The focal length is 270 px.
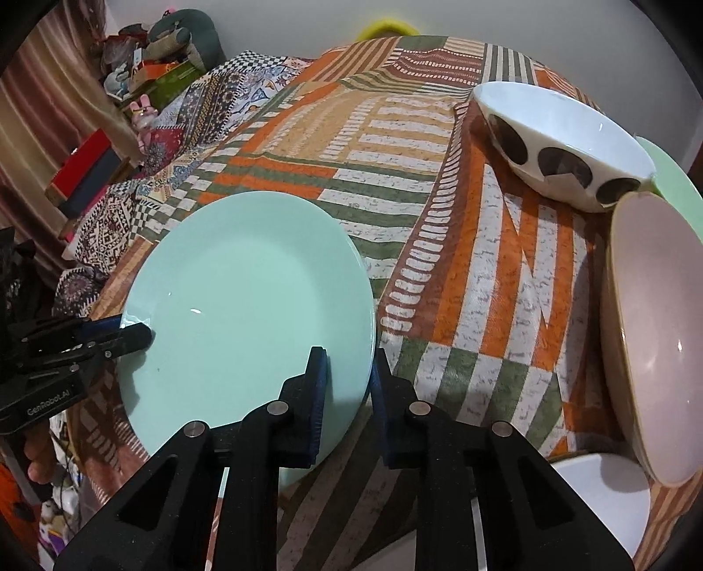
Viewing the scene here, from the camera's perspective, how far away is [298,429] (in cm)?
7.1

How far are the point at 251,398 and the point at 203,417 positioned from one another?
36 mm

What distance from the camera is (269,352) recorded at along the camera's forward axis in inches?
5.29

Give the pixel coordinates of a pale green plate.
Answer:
(677, 185)

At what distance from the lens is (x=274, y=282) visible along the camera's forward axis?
148 millimetres

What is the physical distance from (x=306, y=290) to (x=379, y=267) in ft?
0.13

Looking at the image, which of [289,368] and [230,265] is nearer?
[289,368]

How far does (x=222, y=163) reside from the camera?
233 millimetres

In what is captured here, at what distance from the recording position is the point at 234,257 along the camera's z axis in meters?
0.16

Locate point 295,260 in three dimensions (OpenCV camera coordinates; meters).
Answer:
(-0.026, -0.017, 0.147)

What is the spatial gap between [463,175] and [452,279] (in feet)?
0.25

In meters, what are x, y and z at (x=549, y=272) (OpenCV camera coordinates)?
(0.105, -0.010, 0.110)

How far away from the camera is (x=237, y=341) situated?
14.2 cm

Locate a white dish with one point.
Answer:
(601,496)

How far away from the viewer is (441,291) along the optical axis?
0.12 m

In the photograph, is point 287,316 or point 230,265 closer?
point 287,316

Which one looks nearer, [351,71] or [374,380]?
[374,380]

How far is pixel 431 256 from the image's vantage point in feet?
0.44

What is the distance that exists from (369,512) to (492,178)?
0.18 m
